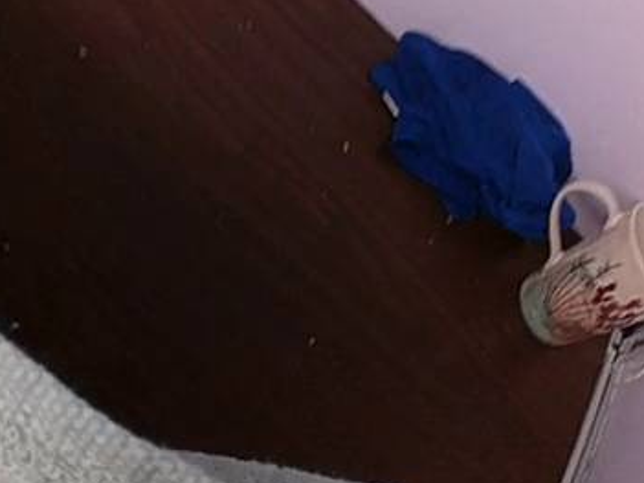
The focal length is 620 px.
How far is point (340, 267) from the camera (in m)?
0.460
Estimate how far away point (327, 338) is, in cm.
42.6
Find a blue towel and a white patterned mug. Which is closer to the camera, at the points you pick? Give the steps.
Blue towel: pixel (477, 136), depth ≈ 54.4 cm
White patterned mug: pixel (630, 274), depth ≈ 45.5 cm
Comparison: 45.5 < 54.4
Closer to the camera: white patterned mug
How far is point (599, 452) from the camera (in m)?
0.581
